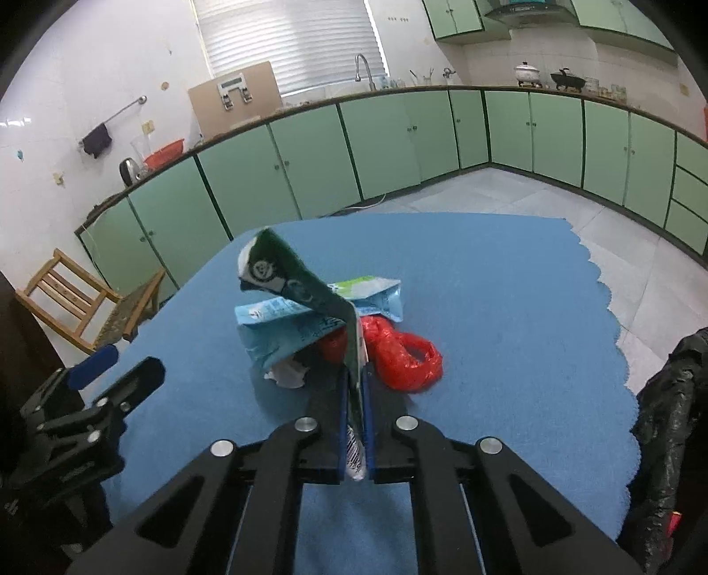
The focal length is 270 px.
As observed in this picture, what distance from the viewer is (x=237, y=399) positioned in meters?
0.20

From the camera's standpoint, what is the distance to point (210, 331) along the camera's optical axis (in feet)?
0.93

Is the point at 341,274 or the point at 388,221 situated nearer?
the point at 341,274

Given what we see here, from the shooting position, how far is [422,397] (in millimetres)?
170

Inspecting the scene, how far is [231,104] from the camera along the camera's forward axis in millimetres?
1233

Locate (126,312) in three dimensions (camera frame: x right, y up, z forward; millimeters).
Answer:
(-800, -41, 702)

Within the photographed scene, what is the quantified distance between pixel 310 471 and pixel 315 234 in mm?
374

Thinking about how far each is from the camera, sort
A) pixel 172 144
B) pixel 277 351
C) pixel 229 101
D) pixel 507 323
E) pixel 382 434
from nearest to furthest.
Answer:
pixel 382 434, pixel 277 351, pixel 507 323, pixel 172 144, pixel 229 101

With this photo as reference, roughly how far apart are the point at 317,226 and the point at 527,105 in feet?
7.17

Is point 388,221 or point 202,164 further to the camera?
point 202,164

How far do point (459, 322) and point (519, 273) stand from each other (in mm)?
89

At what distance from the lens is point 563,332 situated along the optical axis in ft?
0.55

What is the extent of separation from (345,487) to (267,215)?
1.62m

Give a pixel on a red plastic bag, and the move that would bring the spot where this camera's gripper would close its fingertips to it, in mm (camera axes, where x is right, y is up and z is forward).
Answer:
[402, 354], offset (29, 4, 36)

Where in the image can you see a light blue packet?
[283, 327]

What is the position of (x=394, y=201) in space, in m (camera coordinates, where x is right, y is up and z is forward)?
(0.275, 0.693, 1.793)

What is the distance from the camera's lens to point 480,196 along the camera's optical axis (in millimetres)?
1603

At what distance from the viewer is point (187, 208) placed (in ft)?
4.16

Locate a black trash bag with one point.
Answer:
(672, 424)

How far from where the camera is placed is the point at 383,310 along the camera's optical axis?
0.20 meters
